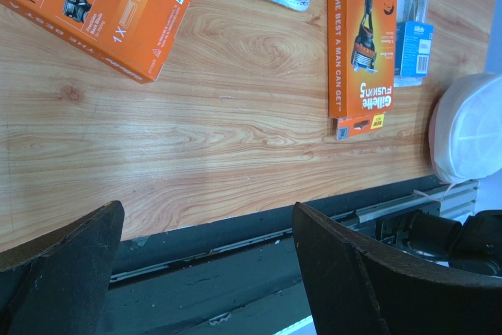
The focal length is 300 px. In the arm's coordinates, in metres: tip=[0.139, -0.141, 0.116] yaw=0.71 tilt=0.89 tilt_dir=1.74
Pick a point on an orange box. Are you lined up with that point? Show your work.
Orange box: pixel (122, 30)
Going straight down, the gripper lands at: (134, 176)
Offset right in the picture: about -0.014 m
Offset up in the picture: about 0.102 m
Picture right, in the arm's axes = (cos(yaw), sin(yaw)) = (cos(0.71), sin(0.71)) = (0.758, 0.652)
Picture up, in the arm's axes = (-sin(yaw), cos(yaw)) = (-0.652, 0.758)
Move = offset right * picture right + offset up * picture up = -0.014 * (0.758, 0.652) + 0.102 * (-0.652, 0.758) = (-0.077, 0.068) m
Goal = tip + move = (0.139, -0.141) + (-0.077, 0.068) = (0.062, -0.073) m
Distance to move = sqrt((-0.077)^2 + 0.068^2) = 0.103 m
Lined up (within 0.02 m)? 0.103 >= 0.02, so no
